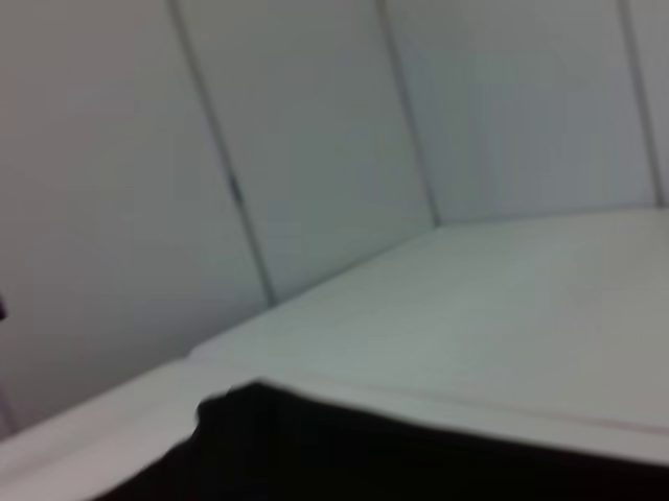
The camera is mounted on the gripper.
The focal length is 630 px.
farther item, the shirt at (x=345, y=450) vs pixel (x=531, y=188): pixel (x=531, y=188)
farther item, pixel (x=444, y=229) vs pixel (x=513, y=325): pixel (x=444, y=229)
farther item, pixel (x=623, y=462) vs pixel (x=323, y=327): pixel (x=323, y=327)
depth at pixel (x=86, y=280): 813 mm
